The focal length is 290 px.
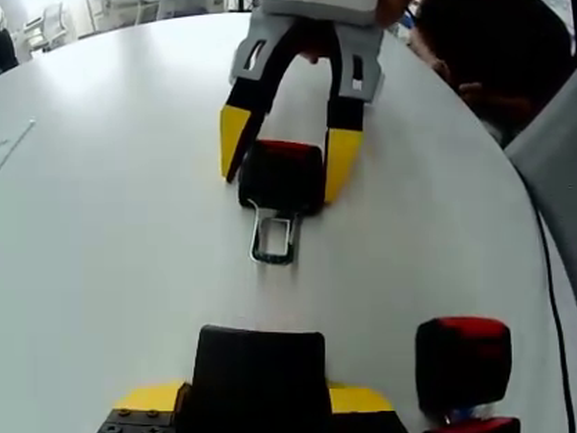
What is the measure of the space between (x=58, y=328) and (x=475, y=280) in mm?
261

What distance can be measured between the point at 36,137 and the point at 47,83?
0.212m

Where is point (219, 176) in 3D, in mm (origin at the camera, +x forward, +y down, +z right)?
(199, -28, -47)

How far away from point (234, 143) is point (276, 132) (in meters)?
0.063

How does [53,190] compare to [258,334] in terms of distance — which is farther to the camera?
[53,190]

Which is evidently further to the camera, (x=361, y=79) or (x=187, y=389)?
(x=361, y=79)

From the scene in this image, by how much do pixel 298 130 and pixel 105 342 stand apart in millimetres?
208

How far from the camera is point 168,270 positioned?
151 millimetres

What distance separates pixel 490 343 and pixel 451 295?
0.049m

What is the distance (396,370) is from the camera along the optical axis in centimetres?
12.8

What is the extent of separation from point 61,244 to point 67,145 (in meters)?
0.126

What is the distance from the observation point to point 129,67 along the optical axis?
0.336 metres

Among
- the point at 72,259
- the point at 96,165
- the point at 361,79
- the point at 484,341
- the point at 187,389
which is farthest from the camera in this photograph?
the point at 96,165

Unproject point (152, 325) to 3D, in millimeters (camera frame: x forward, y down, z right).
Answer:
(130, 55, -68)

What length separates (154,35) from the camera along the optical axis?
1.452 ft

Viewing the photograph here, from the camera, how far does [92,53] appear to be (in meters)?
0.410

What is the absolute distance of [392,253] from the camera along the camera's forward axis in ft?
0.561

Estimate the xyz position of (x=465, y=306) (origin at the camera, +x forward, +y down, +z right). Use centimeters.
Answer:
(15.3, 5.2, 11.2)

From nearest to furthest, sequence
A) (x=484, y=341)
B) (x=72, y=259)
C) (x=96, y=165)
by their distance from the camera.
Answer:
(x=484, y=341)
(x=72, y=259)
(x=96, y=165)

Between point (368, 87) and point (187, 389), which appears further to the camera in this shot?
point (368, 87)

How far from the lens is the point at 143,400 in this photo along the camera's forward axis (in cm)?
7.7

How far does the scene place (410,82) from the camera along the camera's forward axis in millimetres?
343

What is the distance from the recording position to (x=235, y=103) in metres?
0.179
